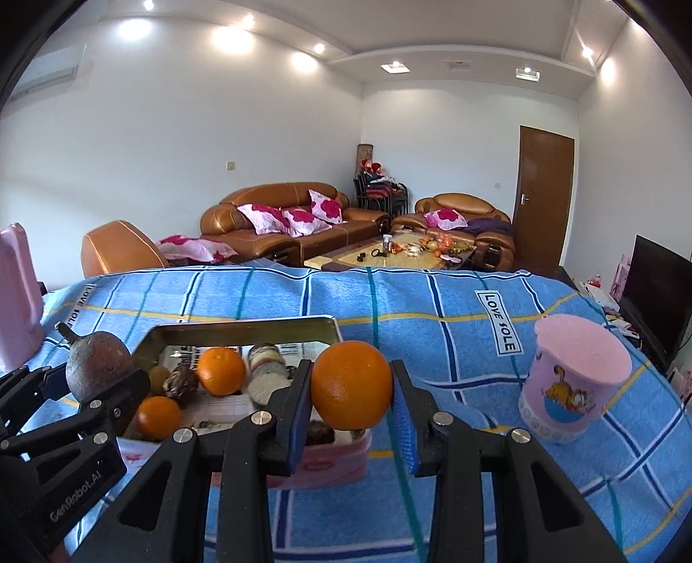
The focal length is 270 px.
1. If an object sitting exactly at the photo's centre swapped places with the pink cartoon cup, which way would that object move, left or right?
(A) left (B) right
(B)
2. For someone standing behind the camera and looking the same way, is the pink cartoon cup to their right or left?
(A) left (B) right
(B)
